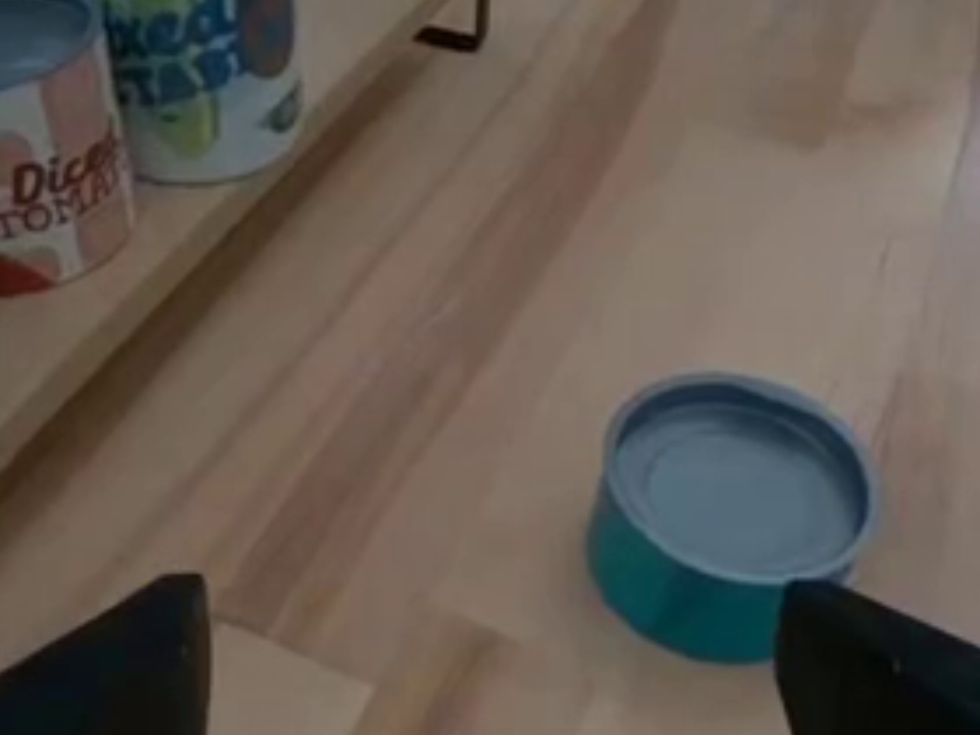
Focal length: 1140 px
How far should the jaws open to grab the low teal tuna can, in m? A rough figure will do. I'd estimate 0.06 m.
